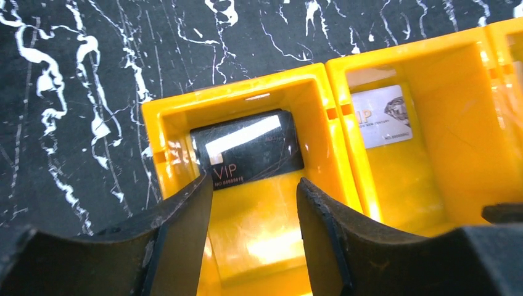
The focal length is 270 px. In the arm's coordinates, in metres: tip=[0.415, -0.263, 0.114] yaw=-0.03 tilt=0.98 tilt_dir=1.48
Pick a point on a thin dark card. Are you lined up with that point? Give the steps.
Thin dark card: at (247, 151)
Going straight down, the gripper lands at: (244, 180)
Error right in the image ≈ 0.002 m
Error up in the image ≈ 0.026 m
Image right, in the arm's axes = (cos(yaw), sin(yaw)) = (cos(-0.03), sin(-0.03)) = (1.000, -0.030)
Image up, in the arm's axes = (-sin(yaw), cos(yaw)) = (0.030, 1.000)
Move = error right × image right + error up × image up = 0.002 × (1.000, -0.030) + 0.026 × (0.030, 1.000) = (0.003, 0.026) m
Target = tip + move = (0.415, -0.263) + (0.003, 0.026) = (0.418, -0.237) m
Length of the move = √(0.003² + 0.026²) = 0.026 m
Lined up (within 0.02 m)? 0.026 ≥ 0.02, so no
